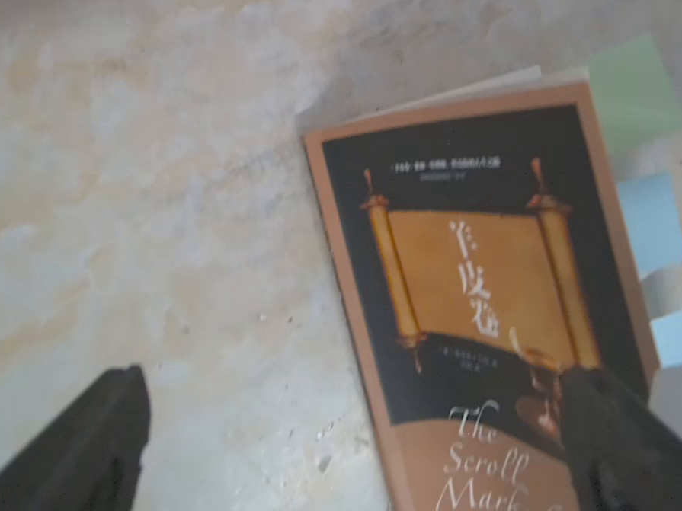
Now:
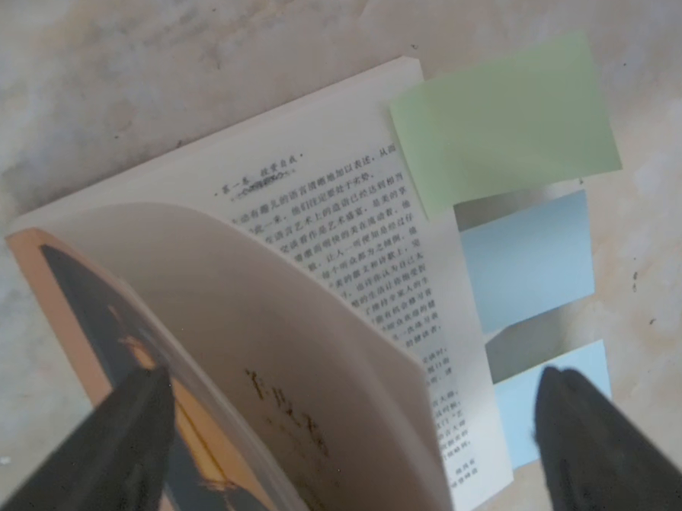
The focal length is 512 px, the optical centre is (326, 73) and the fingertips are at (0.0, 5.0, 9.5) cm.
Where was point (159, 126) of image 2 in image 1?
[366, 96]
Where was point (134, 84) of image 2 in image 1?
[354, 68]
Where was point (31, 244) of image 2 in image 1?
[317, 140]
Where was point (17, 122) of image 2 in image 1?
[291, 86]
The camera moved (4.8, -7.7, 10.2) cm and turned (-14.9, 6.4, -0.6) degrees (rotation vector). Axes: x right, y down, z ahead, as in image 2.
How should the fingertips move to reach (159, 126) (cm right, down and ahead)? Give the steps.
Same point in image 1: (366, 96)
Lens distortion: small
Without the rotation = (366, 96) rotated by (14.9, -6.4, 0.6) degrees = (309, -39)
Disparity in y = -39 − 126 = -165 px
Pixels from centre = -39 − 73 = -112 px
Depth = (focal length × move down − pixels from centre × move ahead) / disparity = (512 × (-7.7) − (-112) × 10.2) / (-165) = (-3942.4 − (-1142.4)) / (-165) = -2800 / (-165) = 17.0 cm
Right of the camera = (x − centre x) × depth / focal length = (159 − 326) × 17.0 / 512 = -5.5 cm
Down from the camera = (y − centre y) × depth / focal length = (126 − 73) × 17.0 / 512 = 1.8 cm
Offset = (right, down, depth) − fingertips = (-5.5, 1.8, 17.0) − (0.0, 5.0, 9.5) = (-5.5, -3.2, 7.5) cm
Between the fingers? no
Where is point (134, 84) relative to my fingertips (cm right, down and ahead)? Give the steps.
Same point in image 1: (354, 68)
Lens distortion: small
Without the rotation = (354, 68) rotated by (14.9, -6.4, 0.6) degrees = (297, -69)
Disparity in x = 297 − 134 = 163 px
Pixels from centre = 297 − 326 = -29 px
Depth = (focal length × move right − pixels from centre × move ahead) / disparity = (512 × 4.8 − (-29) × 10.2) / 163 = (2457.6 − (-295.8)) / 163 = 2753.4 / 163 = 16.9 cm
Right of the camera = (x − centre x) × depth / focal length = (134 − 326) × 16.9 / 512 = -6.3 cm
Down from the camera = (y − centre y) × depth / focal length = (84 − 73) × 16.9 / 512 = 0.4 cm
Offset = (right, down, depth) − fingertips = (-6.3, 0.4, 16.9) − (0.0, 5.0, 9.5) = (-6.3, -4.6, 7.4) cm
Between the fingers? no
